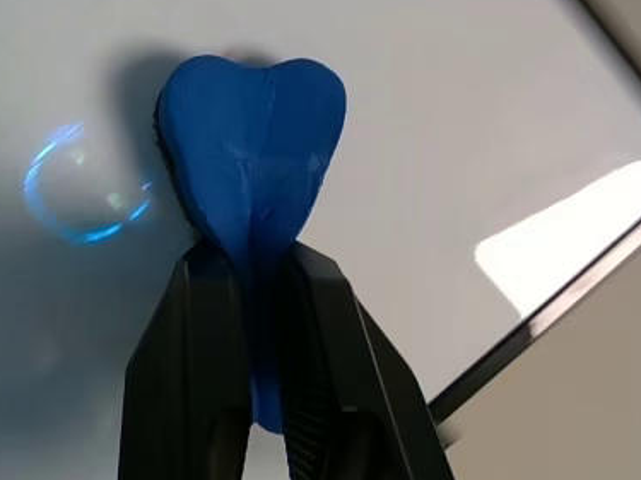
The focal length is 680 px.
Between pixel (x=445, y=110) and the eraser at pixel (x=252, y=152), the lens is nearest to the eraser at pixel (x=252, y=152).
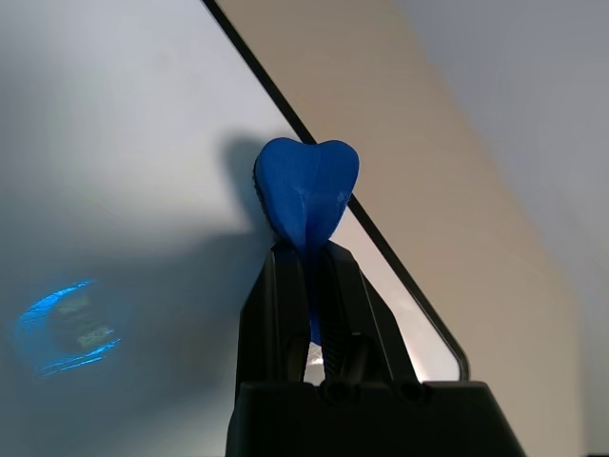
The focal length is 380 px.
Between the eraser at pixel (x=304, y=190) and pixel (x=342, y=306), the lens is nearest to pixel (x=342, y=306).
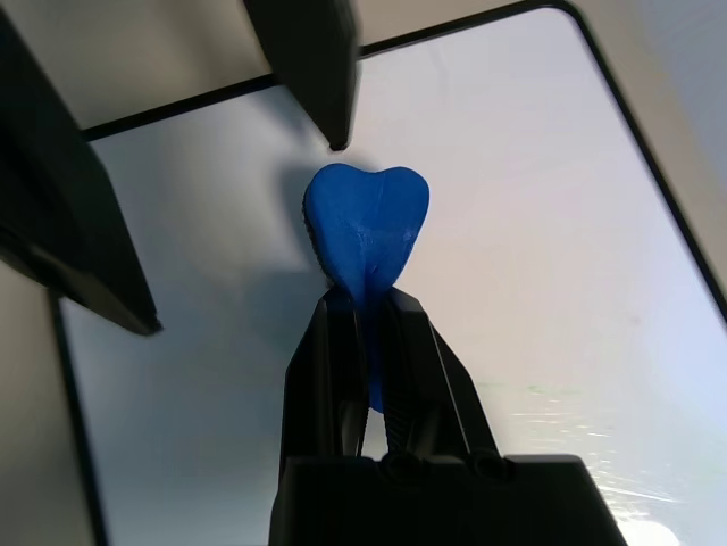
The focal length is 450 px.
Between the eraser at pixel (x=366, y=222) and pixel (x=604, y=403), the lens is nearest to the eraser at pixel (x=366, y=222).
